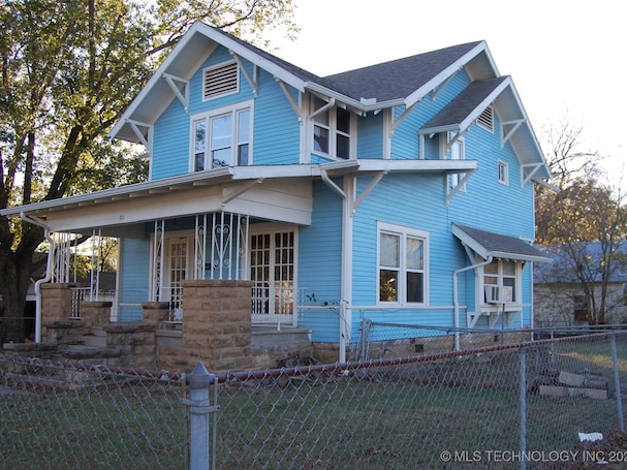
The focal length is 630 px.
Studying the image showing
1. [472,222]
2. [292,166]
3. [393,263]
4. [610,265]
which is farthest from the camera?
[610,265]

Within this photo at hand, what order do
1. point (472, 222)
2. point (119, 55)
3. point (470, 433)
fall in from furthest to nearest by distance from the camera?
point (119, 55) > point (472, 222) > point (470, 433)

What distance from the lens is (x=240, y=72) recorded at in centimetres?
1456

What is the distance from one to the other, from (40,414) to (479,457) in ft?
17.4

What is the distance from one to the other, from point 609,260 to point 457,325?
14.4m

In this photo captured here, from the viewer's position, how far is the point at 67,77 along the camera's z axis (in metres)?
20.3

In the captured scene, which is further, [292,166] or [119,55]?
[119,55]

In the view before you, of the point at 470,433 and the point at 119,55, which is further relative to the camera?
the point at 119,55

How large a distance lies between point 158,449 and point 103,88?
17517mm

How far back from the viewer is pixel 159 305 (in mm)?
11512

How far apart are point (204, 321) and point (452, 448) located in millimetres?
5138

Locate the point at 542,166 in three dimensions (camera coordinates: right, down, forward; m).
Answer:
(7.34, -2.18, 20.12)

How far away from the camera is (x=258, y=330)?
1182 centimetres

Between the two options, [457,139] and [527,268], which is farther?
[527,268]

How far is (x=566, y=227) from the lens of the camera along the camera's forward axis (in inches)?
1106

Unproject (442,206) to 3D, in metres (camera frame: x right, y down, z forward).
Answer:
(3.22, -0.72, 15.65)

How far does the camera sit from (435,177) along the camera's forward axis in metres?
15.4

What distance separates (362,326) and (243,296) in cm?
315

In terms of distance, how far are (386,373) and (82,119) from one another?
48.8ft

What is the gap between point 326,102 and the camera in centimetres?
1356

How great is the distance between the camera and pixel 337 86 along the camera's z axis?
15.3 m

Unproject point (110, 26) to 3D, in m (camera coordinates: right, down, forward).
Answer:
(-7.15, -7.33, 22.00)

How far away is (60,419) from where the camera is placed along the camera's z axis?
23.8ft
